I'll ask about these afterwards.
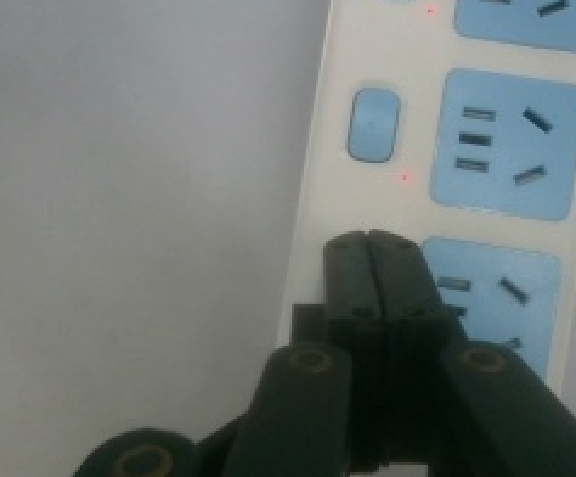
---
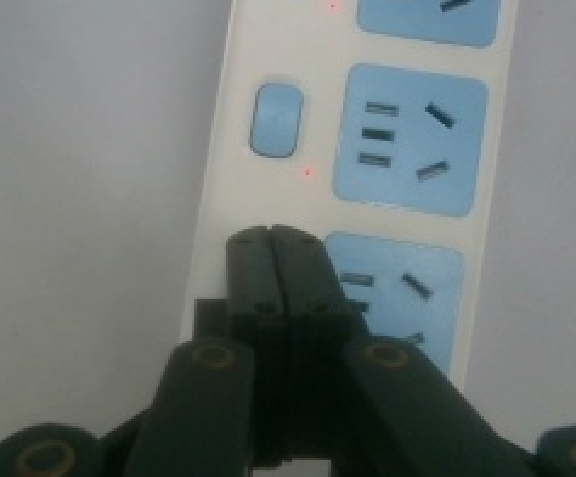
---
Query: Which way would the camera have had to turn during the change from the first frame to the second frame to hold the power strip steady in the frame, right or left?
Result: left
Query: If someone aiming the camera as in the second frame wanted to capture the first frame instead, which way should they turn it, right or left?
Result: left
